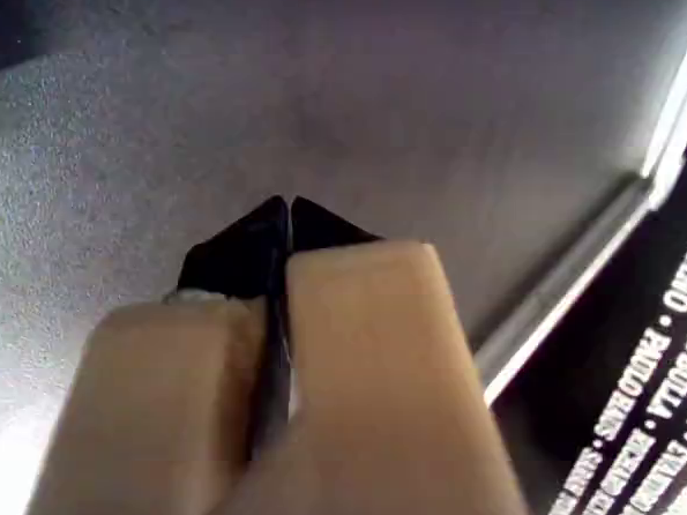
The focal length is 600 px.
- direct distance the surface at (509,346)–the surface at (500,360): 1.4 cm
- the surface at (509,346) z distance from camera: 47.9 cm
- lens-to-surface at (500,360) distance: 47.7 cm
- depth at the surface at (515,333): 47.9 cm
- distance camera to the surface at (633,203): 50.7 cm
